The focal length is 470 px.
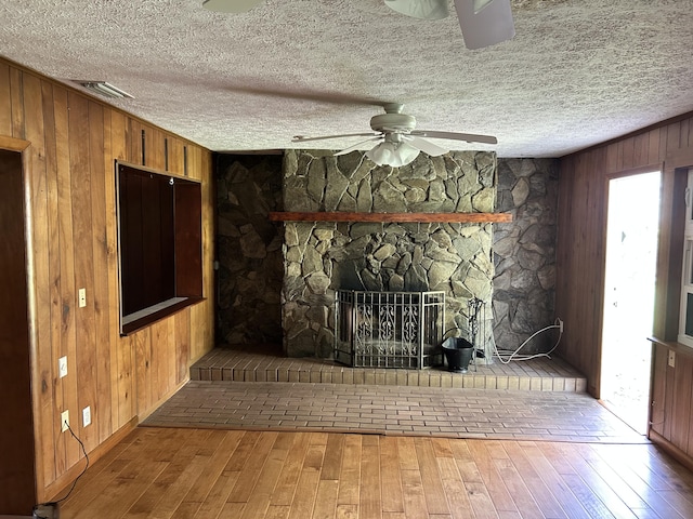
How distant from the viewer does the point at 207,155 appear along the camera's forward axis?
5117 millimetres

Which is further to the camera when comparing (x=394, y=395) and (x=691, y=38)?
(x=394, y=395)

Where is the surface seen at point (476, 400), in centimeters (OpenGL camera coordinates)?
(117, -126, -420)

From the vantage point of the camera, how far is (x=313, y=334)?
5.05 meters

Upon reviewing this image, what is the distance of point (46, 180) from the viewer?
2.56 metres

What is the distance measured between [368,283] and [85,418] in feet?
9.47

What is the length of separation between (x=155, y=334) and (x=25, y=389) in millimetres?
1546

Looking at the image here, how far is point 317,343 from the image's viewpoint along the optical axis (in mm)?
5051

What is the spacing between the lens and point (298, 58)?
2.11 metres

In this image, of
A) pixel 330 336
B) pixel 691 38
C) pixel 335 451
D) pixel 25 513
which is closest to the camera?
pixel 691 38

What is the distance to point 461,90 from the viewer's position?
2.60 m

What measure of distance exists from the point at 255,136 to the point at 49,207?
1.90 meters

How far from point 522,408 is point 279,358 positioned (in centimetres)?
244

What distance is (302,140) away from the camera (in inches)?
113

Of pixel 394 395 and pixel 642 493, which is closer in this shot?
pixel 642 493

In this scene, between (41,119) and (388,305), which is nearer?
(41,119)

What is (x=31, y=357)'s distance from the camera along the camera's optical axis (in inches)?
96.1

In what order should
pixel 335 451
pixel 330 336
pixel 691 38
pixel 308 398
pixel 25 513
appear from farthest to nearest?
pixel 330 336
pixel 308 398
pixel 335 451
pixel 25 513
pixel 691 38

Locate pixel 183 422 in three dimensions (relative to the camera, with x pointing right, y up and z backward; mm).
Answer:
(-1285, -1285, -3703)

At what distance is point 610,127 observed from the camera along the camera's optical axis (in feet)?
11.6

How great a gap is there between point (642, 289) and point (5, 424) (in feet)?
17.2

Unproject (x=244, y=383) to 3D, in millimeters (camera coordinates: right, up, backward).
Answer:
(-1005, -1218, -4613)

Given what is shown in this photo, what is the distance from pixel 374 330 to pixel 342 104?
268 centimetres
